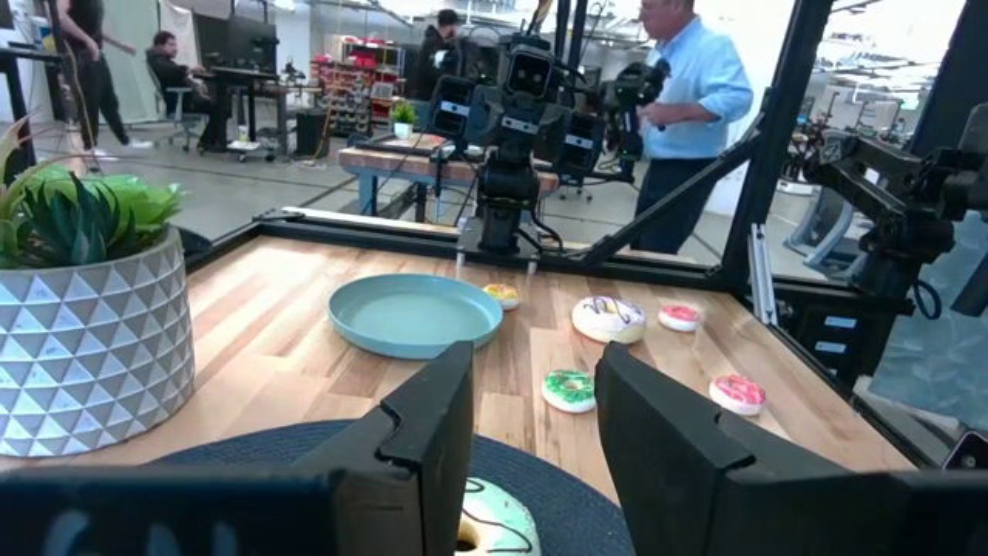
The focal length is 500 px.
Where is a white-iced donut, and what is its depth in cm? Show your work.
Position in the image: (609, 318)
Opposite edges: (571, 317), (645, 322)
Span in pixels = sqrt((645 - 571)^2 + (322 - 317)^2) = 74 px
Real span: about 8.5 cm
Distance = focal length * real span / span in pixels = 500 * 8.5 / 74 = 57.4 cm
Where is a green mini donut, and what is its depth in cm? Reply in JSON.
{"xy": [567, 385], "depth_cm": 44.5}
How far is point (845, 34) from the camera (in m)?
3.954
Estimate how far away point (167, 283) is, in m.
0.332
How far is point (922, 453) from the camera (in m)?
0.422
